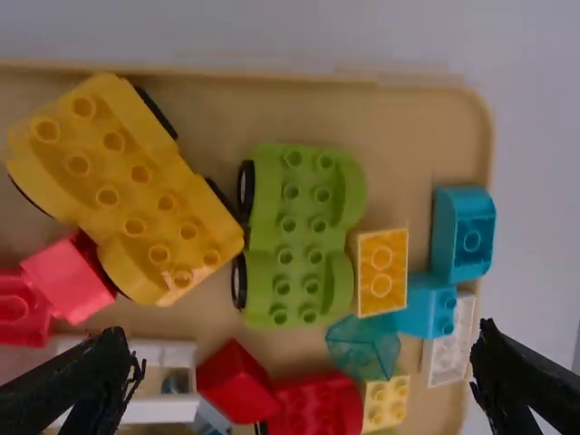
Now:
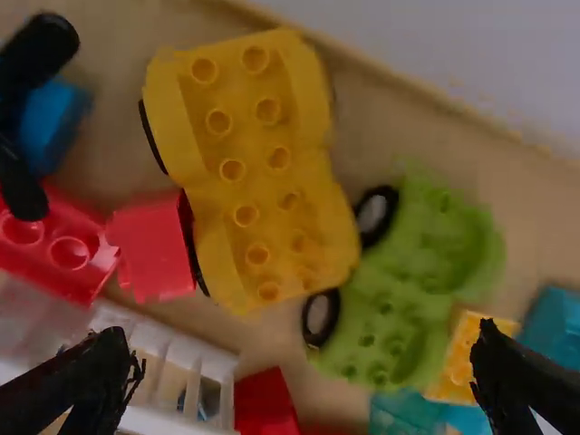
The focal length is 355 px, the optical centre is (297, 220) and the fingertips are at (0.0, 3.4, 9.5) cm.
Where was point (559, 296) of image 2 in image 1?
[444, 194]
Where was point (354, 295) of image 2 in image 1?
[257, 256]
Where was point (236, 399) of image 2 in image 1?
[205, 376]
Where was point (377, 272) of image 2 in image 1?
[266, 231]
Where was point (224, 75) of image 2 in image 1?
[65, 127]
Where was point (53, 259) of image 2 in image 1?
[1, 319]
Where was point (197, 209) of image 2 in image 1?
[95, 237]
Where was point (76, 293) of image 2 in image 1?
[31, 338]
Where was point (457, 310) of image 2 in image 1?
[351, 237]
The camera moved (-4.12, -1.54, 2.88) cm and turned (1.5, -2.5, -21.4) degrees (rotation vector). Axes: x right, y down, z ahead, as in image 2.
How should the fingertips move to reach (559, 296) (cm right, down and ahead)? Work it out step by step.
Same point in image 1: (444, 194)
Lens distortion: small
Corrected for the turn = (444, 194) rotated by (-1.5, 2.5, 21.4) degrees = (460, 262)
Parallax in x = 460 - 559 = -99 px
Pixels from centre = 460 - 297 = 163 px
Depth = (focal length · move right - pixels from centre · move ahead) / parallax = (355 · (-4.12) - 163 · 2.88) / (-99) = (-1462.6 - 469.44) / (-99) = -1932.04 / (-99) = 19.5 cm
Right of the camera ≈ 14.6 cm
Down from the camera ≈ 4.2 cm
Offset = (right, down, depth) - fingertips = (14.6, 4.2, 19.5) - (0.0, 3.4, 9.5) = (14.6, 0.8, 10.0) cm
Would closing now pinch that exact spot? no
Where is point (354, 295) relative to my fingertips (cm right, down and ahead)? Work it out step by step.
Same point in image 1: (257, 256)
Lens distortion: small
Corrected for the turn = (257, 256) rotated by (-1.5, 2.5, 21.4) degrees = (260, 251)
Parallax in x = 260 - 354 = -94 px
Pixels from centre = 260 - 297 = -37 px
Depth = (focal length · move right - pixels from centre · move ahead) / parallax = (355 · (-4.12) - (-37) · 2.88) / (-94) = (-1462.6 - (-106.56)) / (-94) = -1356.04 / (-94) = 14.4 cm
Right of the camera = (x - centre x) · depth / focal length = (354 - 297) · 14.4 / 355 = 2.3 cm
Down from the camera = (y - centre y) · depth / focal length = (295 - 220) · 14.4 / 355 = 3.0 cm
Offset = (right, down, depth) - fingertips = (2.3, 3.0, 14.4) - (0.0, 3.4, 9.5) = (2.3, -0.4, 4.9) cm
Would closing now pinch that exact spot? no
